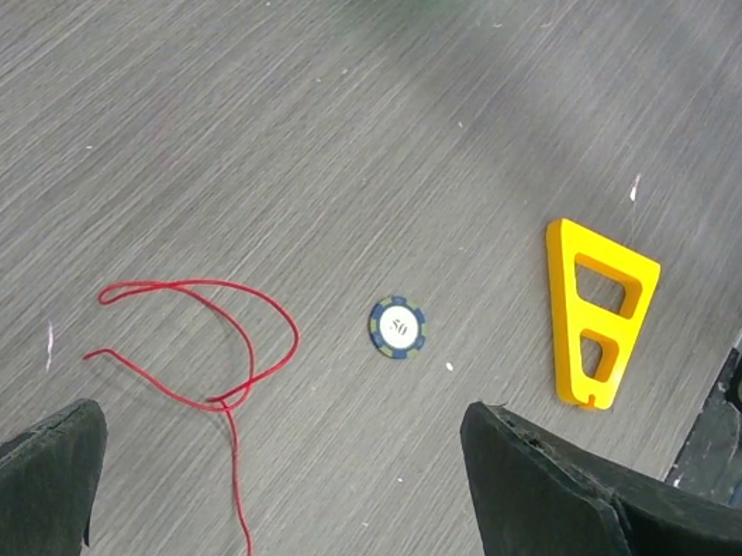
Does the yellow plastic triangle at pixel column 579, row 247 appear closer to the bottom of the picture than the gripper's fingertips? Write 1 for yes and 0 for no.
0.
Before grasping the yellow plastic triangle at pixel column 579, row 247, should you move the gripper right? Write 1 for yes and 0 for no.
1
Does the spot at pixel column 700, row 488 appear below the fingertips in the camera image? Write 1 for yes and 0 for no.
1.
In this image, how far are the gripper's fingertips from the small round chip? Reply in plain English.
It's 0.247 metres.
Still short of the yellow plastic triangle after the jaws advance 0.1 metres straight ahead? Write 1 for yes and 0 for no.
1
